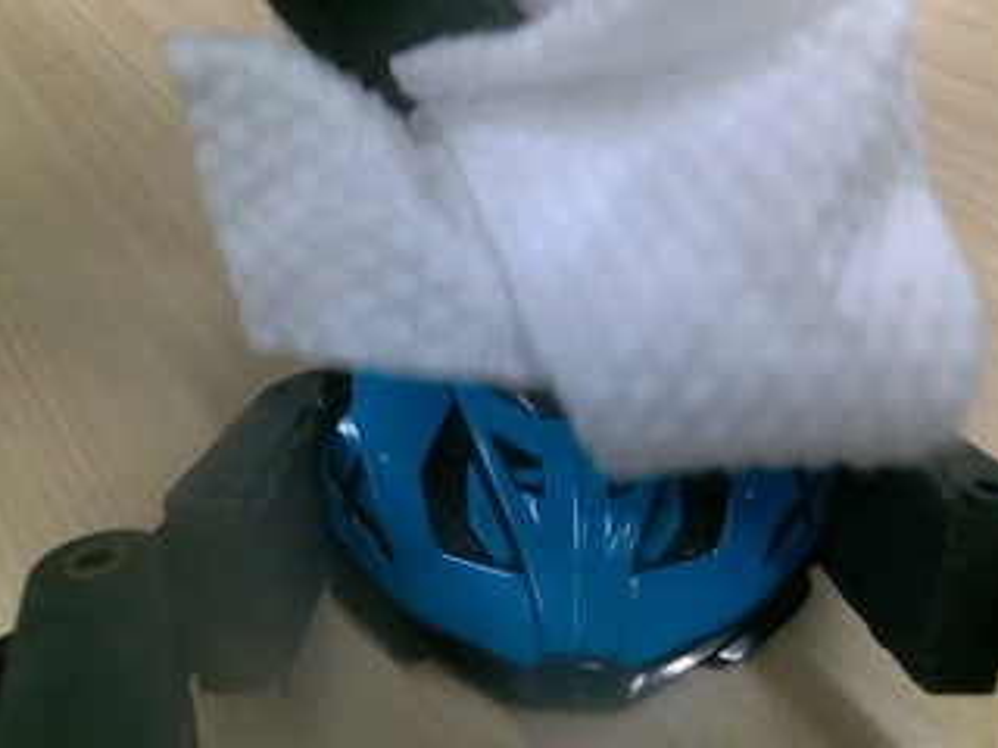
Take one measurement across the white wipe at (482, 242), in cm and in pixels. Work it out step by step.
True size: about 7.3 cm
Opposite edges: (226, 256), (942, 219)
Size in the image = sqrt((942 - 226)^2 + (256 - 219)^2) = 717 px
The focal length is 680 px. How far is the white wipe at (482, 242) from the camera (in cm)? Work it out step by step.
Depth = focal length * true size / size in the image = 680 * 7.3 / 717 = 6.9 cm
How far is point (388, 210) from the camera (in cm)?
7.0
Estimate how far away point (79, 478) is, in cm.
10.8
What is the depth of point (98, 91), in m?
0.157
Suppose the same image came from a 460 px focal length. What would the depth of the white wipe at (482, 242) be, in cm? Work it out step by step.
Depth = focal length * true size / size in the image = 460 * 7.3 / 717 = 4.7 cm
